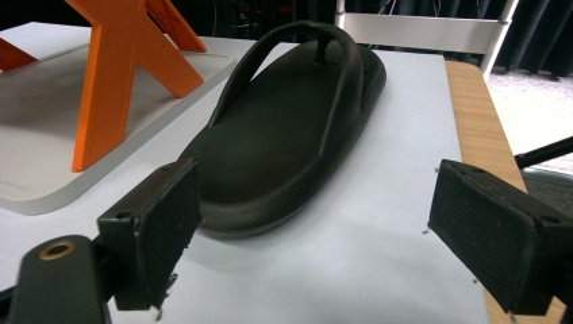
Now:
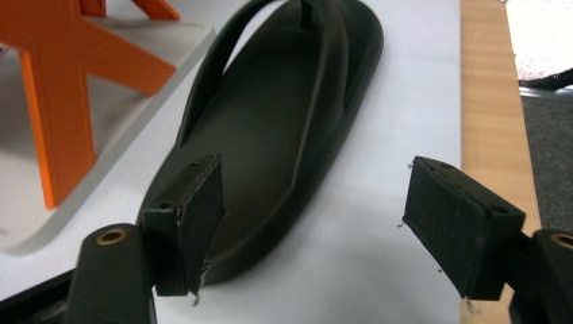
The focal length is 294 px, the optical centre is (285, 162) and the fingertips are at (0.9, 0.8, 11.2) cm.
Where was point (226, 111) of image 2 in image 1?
[253, 106]
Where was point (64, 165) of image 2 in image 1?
[100, 133]
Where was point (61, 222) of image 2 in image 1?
[85, 186]
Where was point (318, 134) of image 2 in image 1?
[340, 122]
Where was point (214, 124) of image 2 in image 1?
[243, 114]
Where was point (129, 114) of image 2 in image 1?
[158, 109]
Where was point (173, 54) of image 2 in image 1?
[200, 73]
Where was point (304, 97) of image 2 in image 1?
[323, 103]
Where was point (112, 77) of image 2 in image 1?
[155, 70]
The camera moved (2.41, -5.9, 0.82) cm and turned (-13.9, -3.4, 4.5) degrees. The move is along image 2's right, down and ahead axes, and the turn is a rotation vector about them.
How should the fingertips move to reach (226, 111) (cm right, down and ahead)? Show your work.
Same point in image 1: (253, 106)
Lens distortion: small
Corrected for the turn = (253, 106) rotated by (13.9, 3.4, -4.5) degrees = (261, 30)
Parallax in y = 30 - 111 = -81 px
Pixels from centre = 30 - 162 = -132 px
Depth = (focal length × move down - pixels from centre × move ahead) / parallax = (294 × (-5.9) - (-132) × 0.82) / (-81) = (-1734.6 - (-108.24)) / (-81) = -1626.36 / (-81) = 20.1 cm
Right of the camera = (x - centre x) × depth / focal length = (226 - 285) × 20.1 / 294 = -4.0 cm
Down from the camera = (y - centre y) × depth / focal length = (111 - 162) × 20.1 / 294 = -3.5 cm
Offset = (right, down, depth) - fingertips = (-4.0, -3.5, 20.1) - (0.9, 0.8, 11.2) = (-4.9, -4.3, 8.9) cm
Would closing now pinch that exact spot? no
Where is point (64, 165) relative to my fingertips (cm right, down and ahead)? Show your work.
Same point in image 1: (100, 133)
Lens distortion: small
Corrected for the turn = (100, 133) rotated by (13.9, 3.4, -4.5) degrees = (111, 75)
Parallax in y = 75 - 165 = -90 px
Pixels from centre = 75 - 162 = -87 px
Depth = (focal length × move down - pixels from centre × move ahead) / parallax = (294 × (-5.9) - (-87) × 0.82) / (-90) = (-1734.6 - (-71.34)) / (-90) = -1663.26 / (-90) = 18.5 cm
Right of the camera ≈ -14.1 cm
Down from the camera ≈ 0.2 cm
Offset = (right, down, depth) - fingertips = (-14.1, 0.2, 18.5) - (0.9, 0.8, 11.2) = (-15.0, -0.6, 7.3) cm
Would closing now pinch that exact spot? no
